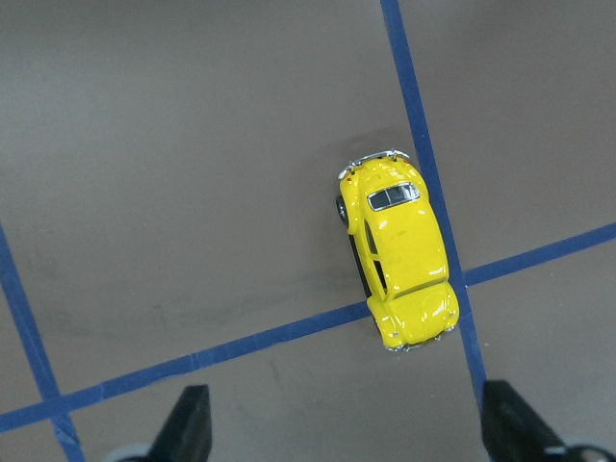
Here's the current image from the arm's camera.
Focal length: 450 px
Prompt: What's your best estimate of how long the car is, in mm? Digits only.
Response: 111

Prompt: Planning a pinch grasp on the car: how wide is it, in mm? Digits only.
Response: 49

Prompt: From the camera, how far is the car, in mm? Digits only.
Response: 227

